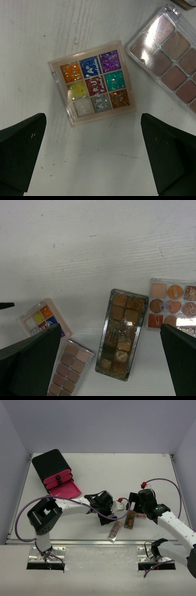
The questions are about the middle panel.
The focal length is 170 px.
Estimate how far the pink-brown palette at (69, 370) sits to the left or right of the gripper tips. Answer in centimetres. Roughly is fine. Left by 7 cm.
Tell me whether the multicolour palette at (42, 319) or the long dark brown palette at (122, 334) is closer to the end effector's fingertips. The long dark brown palette.
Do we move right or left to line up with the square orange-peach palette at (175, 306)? Right.
